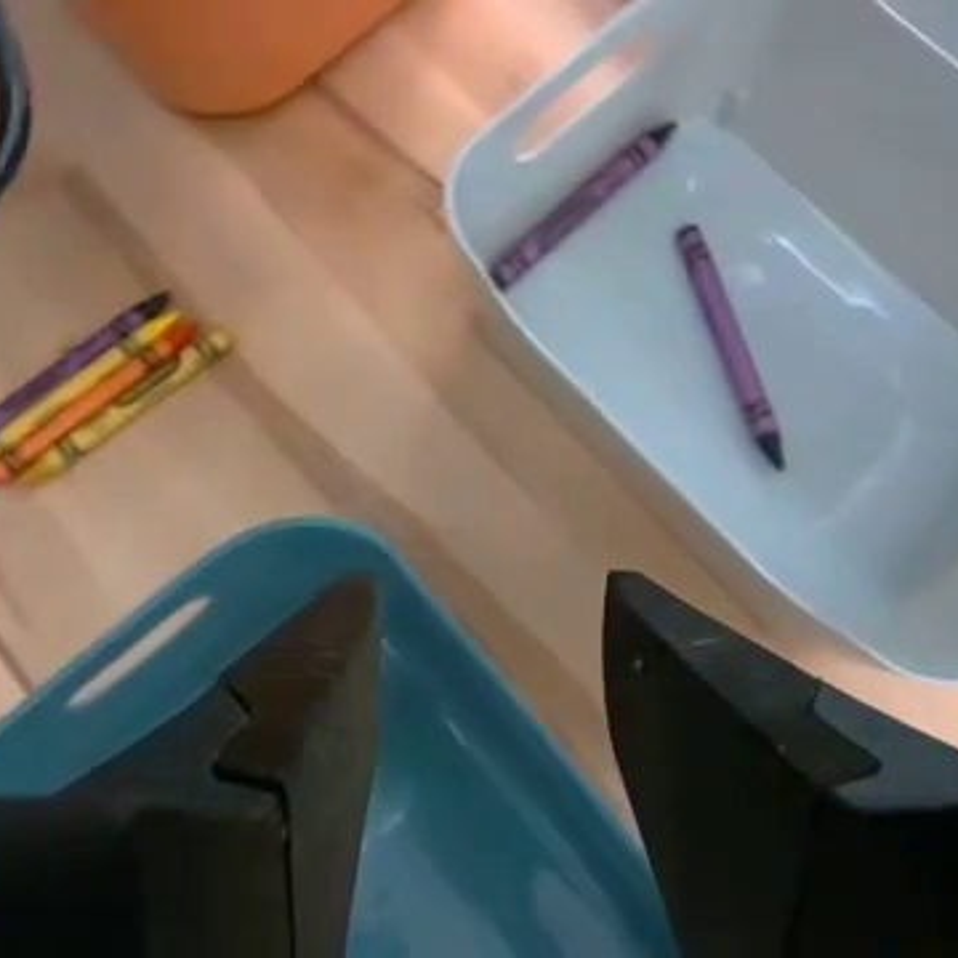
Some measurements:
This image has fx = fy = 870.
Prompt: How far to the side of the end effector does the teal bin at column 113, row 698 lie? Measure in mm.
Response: left 99

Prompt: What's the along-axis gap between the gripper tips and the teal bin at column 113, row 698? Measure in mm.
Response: 110

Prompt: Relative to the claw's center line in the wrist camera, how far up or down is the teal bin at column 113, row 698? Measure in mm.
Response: down 88

